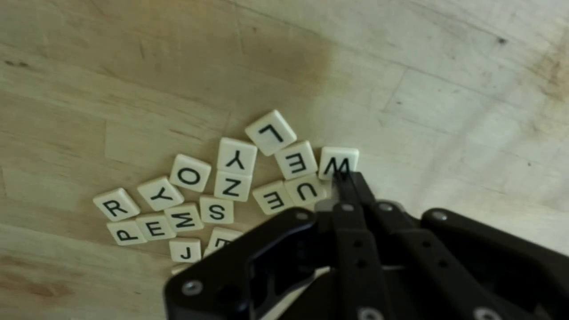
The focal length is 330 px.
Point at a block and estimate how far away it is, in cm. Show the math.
Pixel: (269, 131)
Opposite edges: (255, 144), (287, 123)
Size in pixels = √((287 - 255)² + (144 - 123)²) = 38 px
Physical size ≈ 1.9 cm
Depth = focal length · physical size / size in pixels = 330 · 1.9 / 38 = 16.5 cm
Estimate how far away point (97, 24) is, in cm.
13.4
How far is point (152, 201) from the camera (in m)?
0.181
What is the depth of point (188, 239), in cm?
20.2
